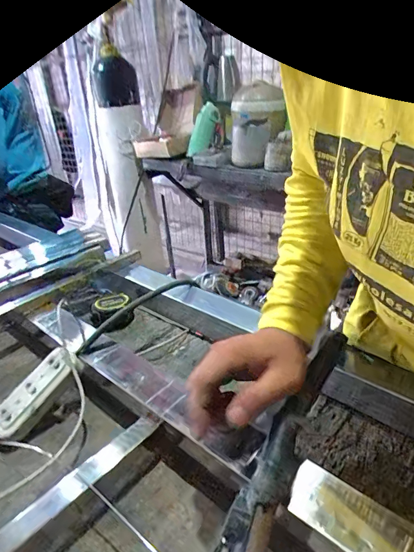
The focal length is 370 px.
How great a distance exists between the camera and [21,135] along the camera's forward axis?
3.637 ft

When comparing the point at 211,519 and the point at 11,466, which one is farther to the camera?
the point at 11,466

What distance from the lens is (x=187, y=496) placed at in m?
0.37

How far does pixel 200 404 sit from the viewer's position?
1.048 feet

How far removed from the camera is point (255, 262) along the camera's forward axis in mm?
1891

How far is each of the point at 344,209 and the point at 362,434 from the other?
26.3 centimetres

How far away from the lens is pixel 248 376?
1.079ft

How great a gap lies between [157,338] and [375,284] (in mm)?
369

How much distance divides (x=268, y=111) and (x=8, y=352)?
1.29 meters

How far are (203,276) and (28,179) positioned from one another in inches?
48.79

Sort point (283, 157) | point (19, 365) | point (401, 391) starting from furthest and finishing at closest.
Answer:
1. point (283, 157)
2. point (19, 365)
3. point (401, 391)

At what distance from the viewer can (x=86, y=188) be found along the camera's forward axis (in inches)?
99.38

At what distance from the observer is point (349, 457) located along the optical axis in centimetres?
39.4

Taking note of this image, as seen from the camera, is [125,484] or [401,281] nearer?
[401,281]

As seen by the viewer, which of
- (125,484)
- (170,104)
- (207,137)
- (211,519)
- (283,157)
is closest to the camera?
(211,519)

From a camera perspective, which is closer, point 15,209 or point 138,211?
point 15,209

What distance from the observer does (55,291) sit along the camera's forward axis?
62.4 centimetres

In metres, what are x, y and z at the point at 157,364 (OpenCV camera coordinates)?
(-0.073, 0.129, 0.545)

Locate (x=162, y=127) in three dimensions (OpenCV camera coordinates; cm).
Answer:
(-21.2, -70.4, 176.1)

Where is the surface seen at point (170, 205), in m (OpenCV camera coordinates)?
(-0.217, -0.421, 2.216)

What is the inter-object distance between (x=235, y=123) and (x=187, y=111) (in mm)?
428

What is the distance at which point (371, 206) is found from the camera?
272mm

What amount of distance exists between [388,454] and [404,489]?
0.04 metres
